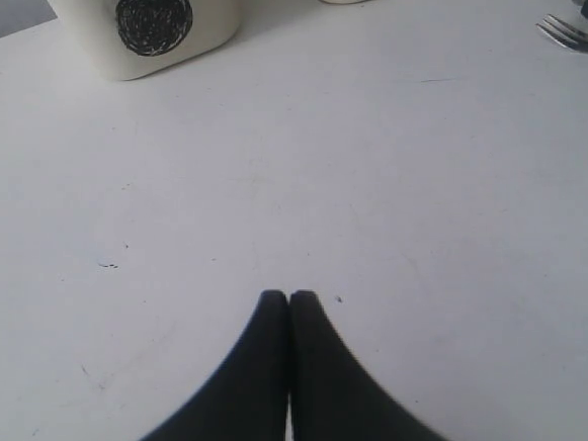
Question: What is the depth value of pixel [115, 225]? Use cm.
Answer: roughly 34.1 centimetres

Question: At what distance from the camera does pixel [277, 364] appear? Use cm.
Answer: roughly 8.6 centimetres

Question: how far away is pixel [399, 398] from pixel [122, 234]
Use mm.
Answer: roughly 205 millimetres

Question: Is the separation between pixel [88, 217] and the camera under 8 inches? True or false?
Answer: false

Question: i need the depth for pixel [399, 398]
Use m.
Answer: roughly 0.230 metres

